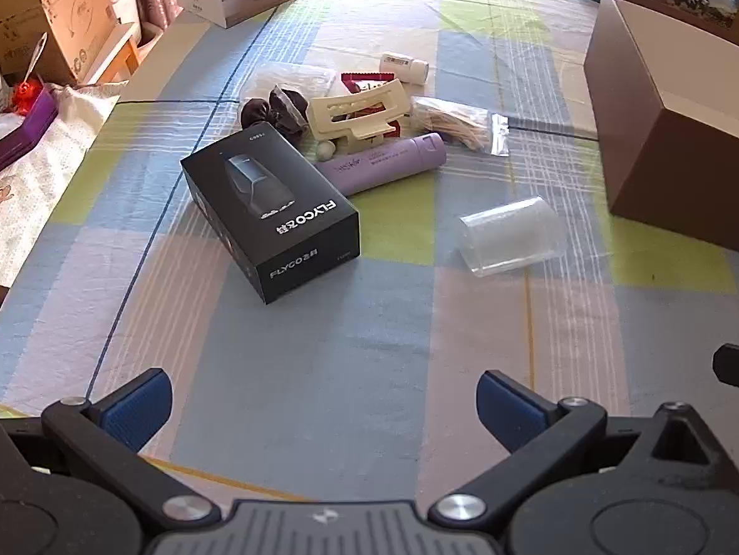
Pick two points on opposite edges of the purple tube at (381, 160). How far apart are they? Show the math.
True size ≈ 3.1 cm
Opposite edges: (377, 146), (388, 183)
Size in pixels = √((388 - 377)² + (183 - 146)²) = 39 px
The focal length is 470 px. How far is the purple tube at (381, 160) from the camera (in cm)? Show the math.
Depth = focal length × true size / size in pixels = 470 × 3.1 / 39 = 37.4 cm
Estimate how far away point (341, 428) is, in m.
0.26
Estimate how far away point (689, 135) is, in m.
0.25
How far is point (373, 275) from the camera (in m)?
0.32
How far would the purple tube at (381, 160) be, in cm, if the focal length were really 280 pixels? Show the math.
Depth = focal length × true size / size in pixels = 280 × 3.1 / 39 = 22.3 cm
